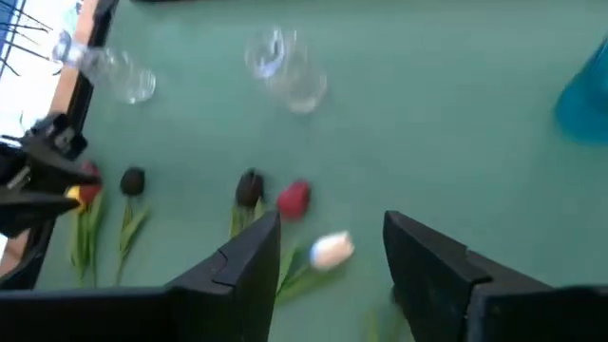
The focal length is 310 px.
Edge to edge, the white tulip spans five centimetres.
